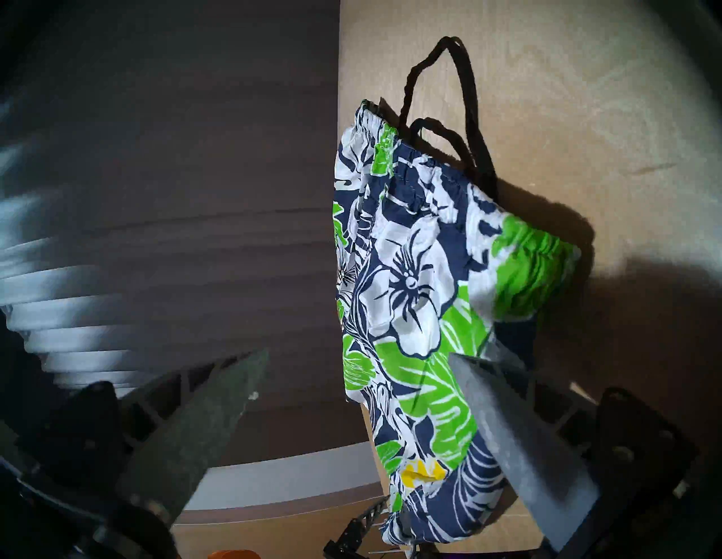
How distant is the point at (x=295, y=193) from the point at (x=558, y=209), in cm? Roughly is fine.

108

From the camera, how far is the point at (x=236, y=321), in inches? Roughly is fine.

57

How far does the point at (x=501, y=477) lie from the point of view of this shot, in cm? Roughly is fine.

11

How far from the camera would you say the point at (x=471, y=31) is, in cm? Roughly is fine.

12

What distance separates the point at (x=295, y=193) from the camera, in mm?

1086

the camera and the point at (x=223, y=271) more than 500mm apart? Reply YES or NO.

YES

